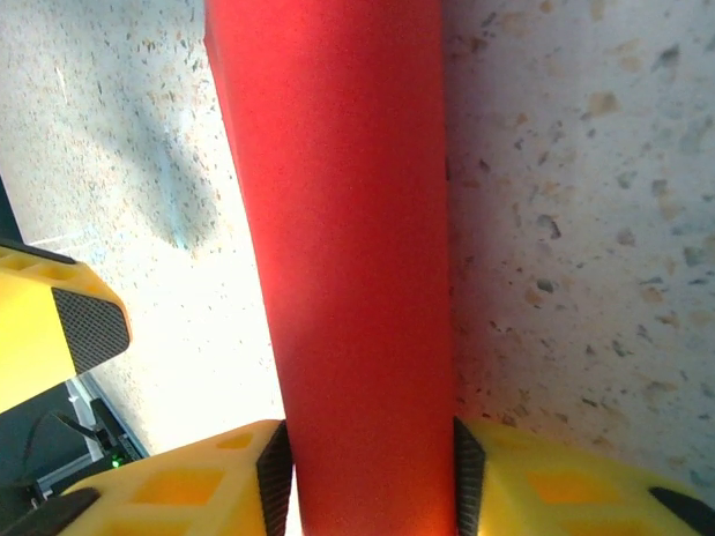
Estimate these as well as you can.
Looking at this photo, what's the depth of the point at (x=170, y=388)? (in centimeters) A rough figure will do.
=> 27 cm.
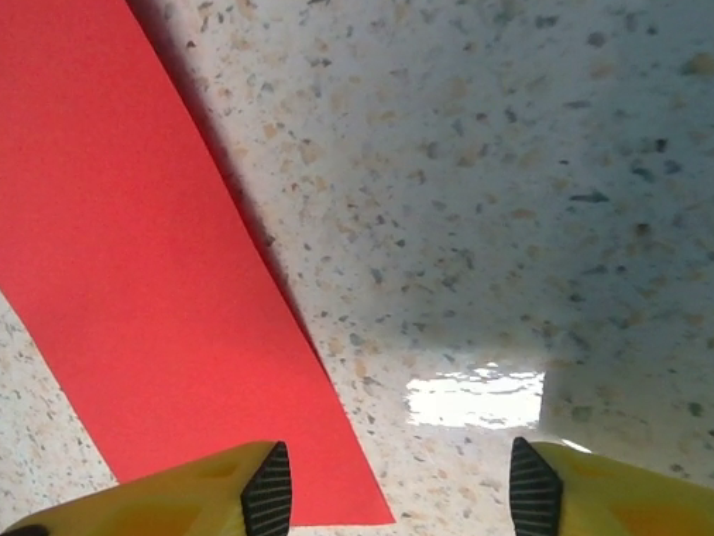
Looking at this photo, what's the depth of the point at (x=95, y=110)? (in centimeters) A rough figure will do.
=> 13 cm.
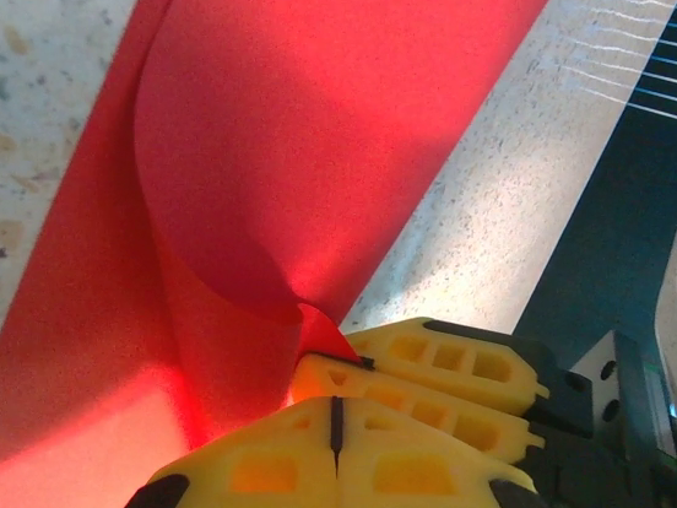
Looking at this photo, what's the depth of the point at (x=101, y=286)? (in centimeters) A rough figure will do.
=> 7 cm.
